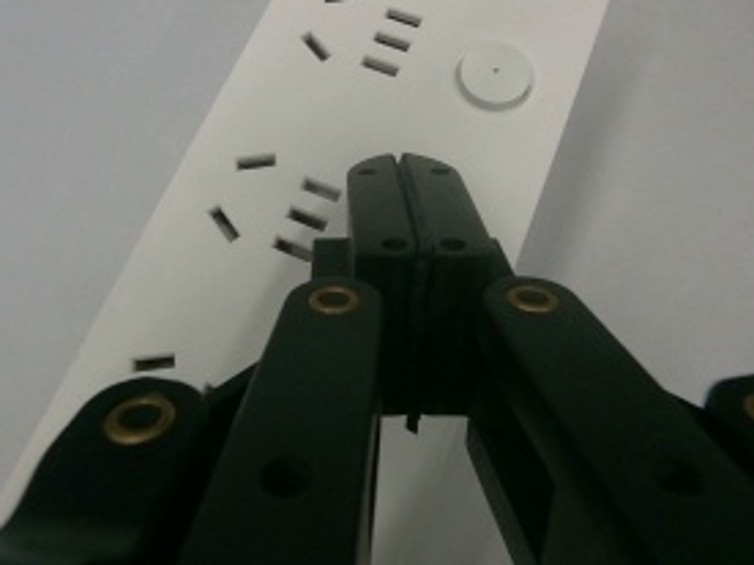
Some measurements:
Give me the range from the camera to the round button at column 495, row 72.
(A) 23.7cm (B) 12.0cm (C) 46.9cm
B
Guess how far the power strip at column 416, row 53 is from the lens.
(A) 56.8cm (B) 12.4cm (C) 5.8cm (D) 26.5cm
B
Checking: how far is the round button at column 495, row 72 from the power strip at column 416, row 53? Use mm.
17mm
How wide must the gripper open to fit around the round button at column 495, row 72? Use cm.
1.5cm
